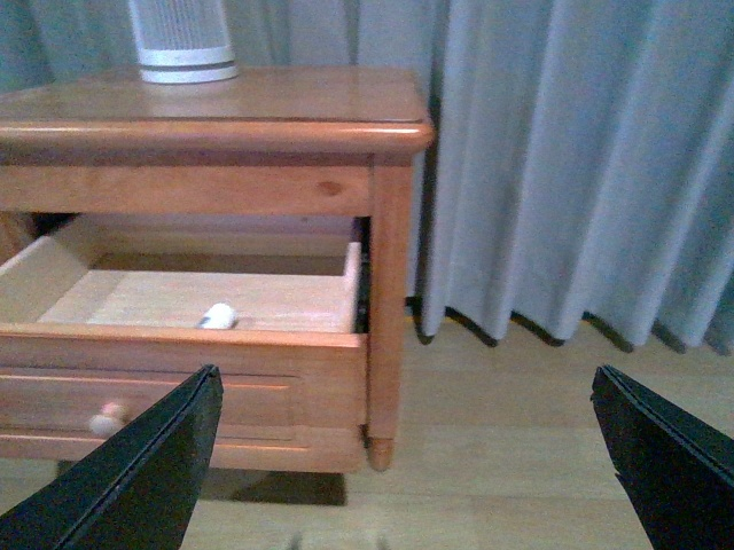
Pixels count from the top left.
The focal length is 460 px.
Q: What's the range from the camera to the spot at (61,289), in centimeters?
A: 49.8 cm
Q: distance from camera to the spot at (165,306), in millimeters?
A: 499 mm
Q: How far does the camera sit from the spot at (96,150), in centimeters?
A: 40.7 cm
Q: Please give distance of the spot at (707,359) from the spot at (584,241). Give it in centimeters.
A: 39.6 cm
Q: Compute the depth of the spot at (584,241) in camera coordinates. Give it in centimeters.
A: 79.7 cm
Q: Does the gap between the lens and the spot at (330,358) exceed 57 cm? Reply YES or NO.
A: NO
